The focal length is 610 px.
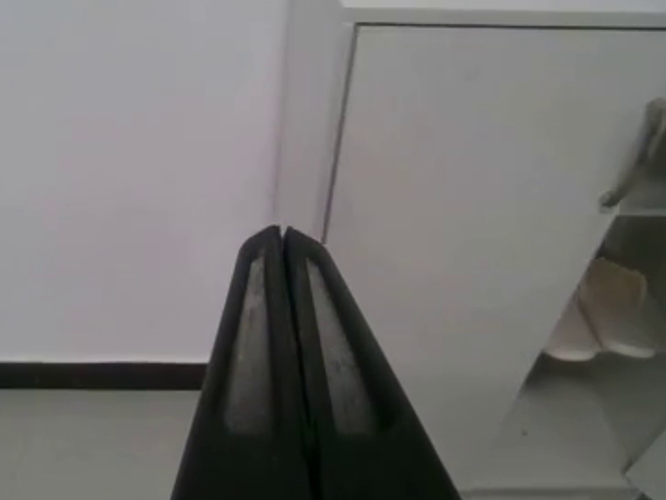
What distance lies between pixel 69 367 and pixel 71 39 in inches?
20.26

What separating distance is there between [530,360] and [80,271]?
552mm

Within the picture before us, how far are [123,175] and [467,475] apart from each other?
554 millimetres

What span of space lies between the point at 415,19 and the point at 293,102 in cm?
21.0

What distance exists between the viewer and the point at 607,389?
0.885 m

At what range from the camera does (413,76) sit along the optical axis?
0.386 meters

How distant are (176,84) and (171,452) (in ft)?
1.740

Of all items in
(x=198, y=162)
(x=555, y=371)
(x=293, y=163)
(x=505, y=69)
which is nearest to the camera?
(x=505, y=69)

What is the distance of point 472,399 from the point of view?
648 millimetres

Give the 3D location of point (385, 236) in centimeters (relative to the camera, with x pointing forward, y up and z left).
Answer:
(46.9, 1.0, -3.7)

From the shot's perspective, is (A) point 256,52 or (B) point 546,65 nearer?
(B) point 546,65

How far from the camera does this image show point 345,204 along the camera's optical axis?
17.31 inches

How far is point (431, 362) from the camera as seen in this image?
1.937 feet

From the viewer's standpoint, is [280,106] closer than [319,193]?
No

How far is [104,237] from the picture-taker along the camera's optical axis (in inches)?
29.23

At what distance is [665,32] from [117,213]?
22.36 inches

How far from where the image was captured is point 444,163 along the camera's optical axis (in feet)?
1.429

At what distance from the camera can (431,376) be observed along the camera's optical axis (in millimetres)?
608

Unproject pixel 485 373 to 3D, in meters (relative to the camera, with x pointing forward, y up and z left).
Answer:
(0.619, -0.121, -0.146)

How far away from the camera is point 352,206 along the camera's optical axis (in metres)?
0.442

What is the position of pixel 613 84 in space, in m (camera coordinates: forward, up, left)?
(0.421, 0.105, -0.175)

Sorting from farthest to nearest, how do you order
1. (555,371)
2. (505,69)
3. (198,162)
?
(555,371)
(198,162)
(505,69)

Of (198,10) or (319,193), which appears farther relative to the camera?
(198,10)
